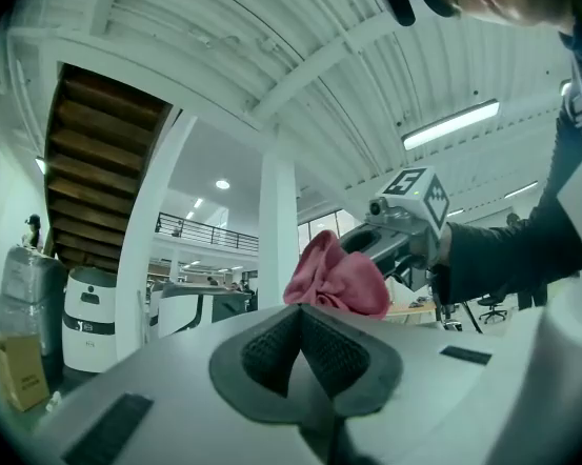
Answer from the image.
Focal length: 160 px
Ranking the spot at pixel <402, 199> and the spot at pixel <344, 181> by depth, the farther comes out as the spot at pixel <344, 181>.
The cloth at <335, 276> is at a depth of 0.155 meters.
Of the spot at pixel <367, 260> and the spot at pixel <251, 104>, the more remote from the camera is the spot at pixel <251, 104>.
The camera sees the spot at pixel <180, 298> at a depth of 0.994 meters.
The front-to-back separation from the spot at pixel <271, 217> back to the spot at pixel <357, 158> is 0.754 meters.
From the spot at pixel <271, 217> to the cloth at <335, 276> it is 1.140 meters.
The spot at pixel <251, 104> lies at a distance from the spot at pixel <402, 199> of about 1.757 meters.
